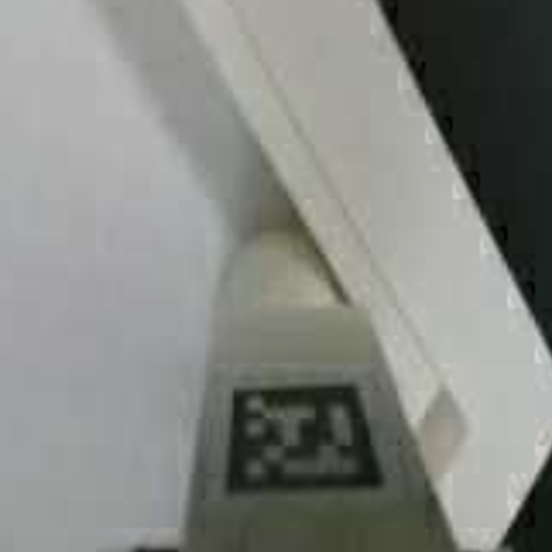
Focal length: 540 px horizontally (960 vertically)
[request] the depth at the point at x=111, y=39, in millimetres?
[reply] 130
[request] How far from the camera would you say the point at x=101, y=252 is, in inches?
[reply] 5.4
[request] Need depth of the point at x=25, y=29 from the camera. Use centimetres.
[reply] 12.7
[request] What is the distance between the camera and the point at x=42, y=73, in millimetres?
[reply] 129
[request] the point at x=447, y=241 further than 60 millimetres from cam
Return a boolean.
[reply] True
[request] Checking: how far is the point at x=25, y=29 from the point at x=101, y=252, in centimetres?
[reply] 3.4
